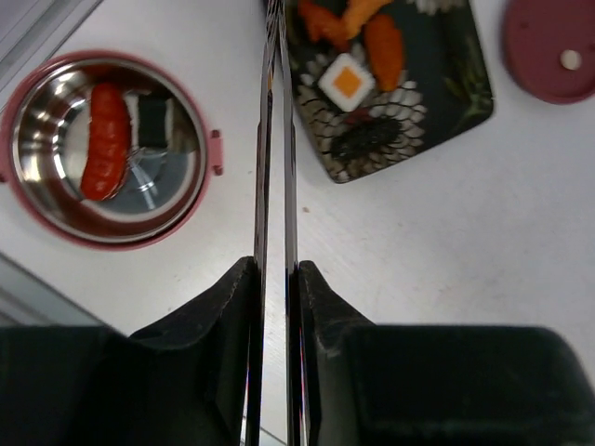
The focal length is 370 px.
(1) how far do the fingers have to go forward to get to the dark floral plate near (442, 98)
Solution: The dark floral plate near (442, 98) is 25.1 centimetres ahead.
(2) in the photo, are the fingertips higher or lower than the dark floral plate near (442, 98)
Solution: In the photo, the fingertips appear lower than the dark floral plate near (442, 98).
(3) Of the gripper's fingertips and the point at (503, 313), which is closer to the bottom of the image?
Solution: The point at (503, 313) is nearer the bottom of the image than the gripper's fingertips.
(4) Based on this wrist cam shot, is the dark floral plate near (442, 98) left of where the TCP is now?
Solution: No.
